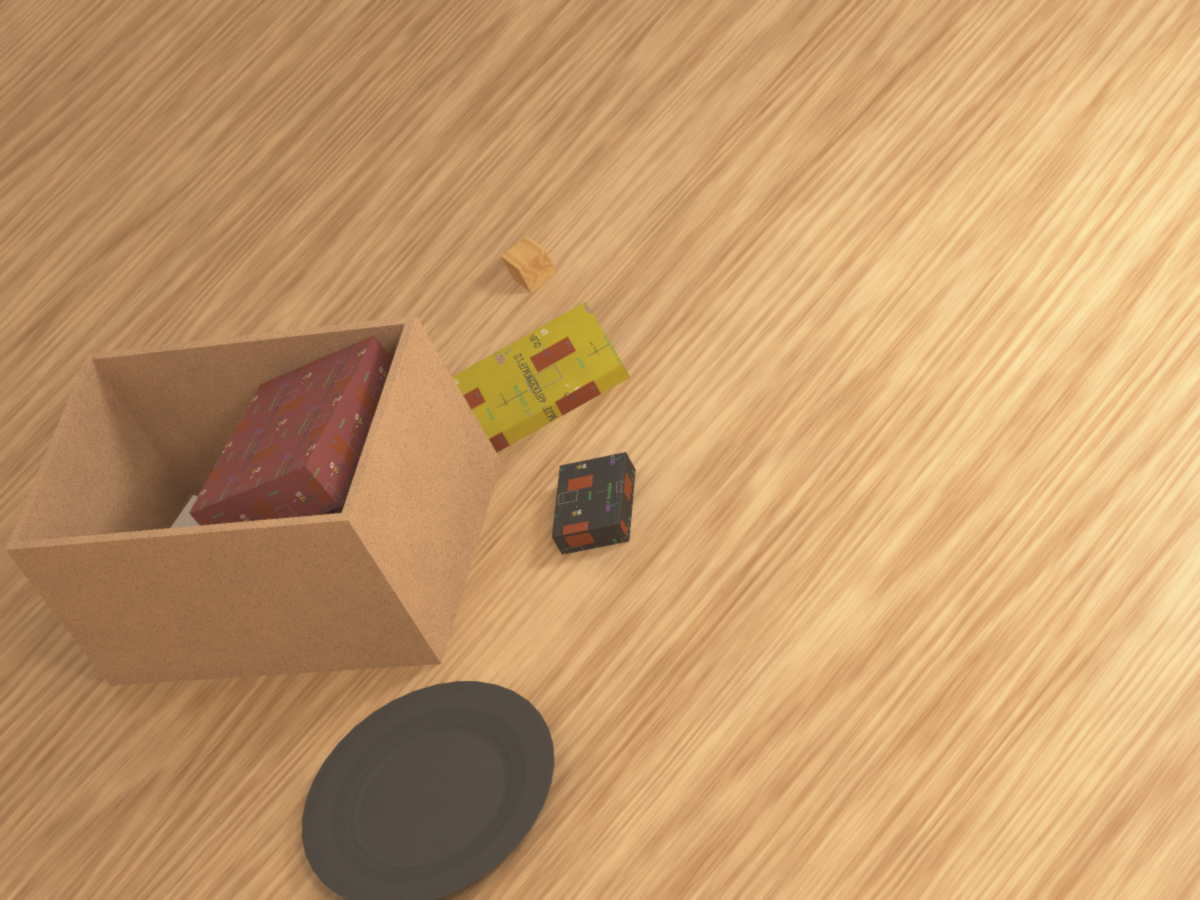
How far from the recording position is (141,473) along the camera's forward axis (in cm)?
330.3

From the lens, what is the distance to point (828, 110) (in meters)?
3.420

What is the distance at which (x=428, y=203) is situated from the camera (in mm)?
3570

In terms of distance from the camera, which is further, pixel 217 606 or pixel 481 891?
pixel 217 606

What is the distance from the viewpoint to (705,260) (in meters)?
3.331

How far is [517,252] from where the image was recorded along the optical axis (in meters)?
3.395

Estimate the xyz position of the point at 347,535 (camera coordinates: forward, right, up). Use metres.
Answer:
(2.949, -0.235, -0.080)

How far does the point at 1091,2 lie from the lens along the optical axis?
337.9 centimetres

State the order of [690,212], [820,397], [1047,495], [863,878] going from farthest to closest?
[690,212] > [820,397] > [1047,495] > [863,878]

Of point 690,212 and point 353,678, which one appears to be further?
point 690,212

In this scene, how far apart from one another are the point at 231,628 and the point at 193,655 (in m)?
0.073

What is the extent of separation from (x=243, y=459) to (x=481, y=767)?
0.386 meters

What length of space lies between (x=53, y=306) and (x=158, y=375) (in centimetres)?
51.3

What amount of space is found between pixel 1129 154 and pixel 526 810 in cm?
92.2

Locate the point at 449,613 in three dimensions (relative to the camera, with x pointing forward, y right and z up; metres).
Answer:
(3.103, -0.147, -0.160)

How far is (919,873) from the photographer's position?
270.0cm

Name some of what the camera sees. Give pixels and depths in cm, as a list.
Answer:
- box (298, 440): 301.9 cm
- book (541, 377): 327.1 cm

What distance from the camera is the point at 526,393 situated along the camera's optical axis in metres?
3.263
